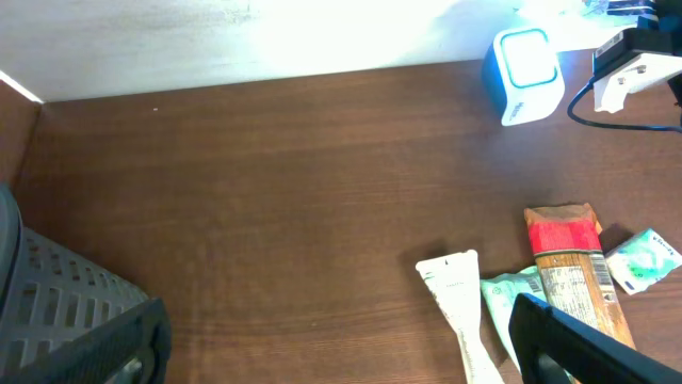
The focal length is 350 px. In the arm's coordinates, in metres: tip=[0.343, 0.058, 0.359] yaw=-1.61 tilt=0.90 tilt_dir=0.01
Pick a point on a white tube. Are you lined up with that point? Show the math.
White tube: at (449, 272)
Where the gripper would land if lowered straight down: (355, 346)
Gap right in the image ≈ 0.119 m
Gap up in the image ≈ 0.087 m
Image right, in the arm's axes = (cos(yaw), sin(yaw)) = (cos(-1.61), sin(-1.61)) = (-0.039, -0.999)
Image up, in the arm's axes = (-sin(yaw), cos(yaw)) = (0.999, -0.039)
Move = gap right × image right + gap up × image up = 0.119 × (-0.039, -0.999) + 0.087 × (0.999, -0.039) = (0.082, -0.122) m
Goal = tip + move = (0.343, 0.058) + (0.082, -0.122) = (0.425, -0.064) m
Length of the move = √(0.082² + (-0.122)²) = 0.147 m
Lined up (within 0.02 m)? 0.147 ≥ 0.02, so no
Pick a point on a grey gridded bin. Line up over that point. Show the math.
Grey gridded bin: at (65, 294)
Where the gripper would land if lowered straight down: (355, 346)
Gap right in the image ≈ -0.233 m
Gap up in the image ≈ 0.031 m
Image right, in the arm's axes = (cos(yaw), sin(yaw)) = (cos(-1.61), sin(-1.61)) = (-0.039, -0.999)
Image up, in the arm's axes = (-sin(yaw), cos(yaw)) = (0.999, -0.039)
Move = gap right × image right + gap up × image up = -0.233 × (-0.039, -0.999) + 0.031 × (0.999, -0.039) = (0.040, 0.232) m
Goal = tip + move = (0.343, 0.058) + (0.040, 0.232) = (0.383, 0.290) m
Length of the move = √(0.040² + 0.232²) = 0.235 m
Already lined up (within 0.02 m)? 0.235 ≥ 0.02, so no
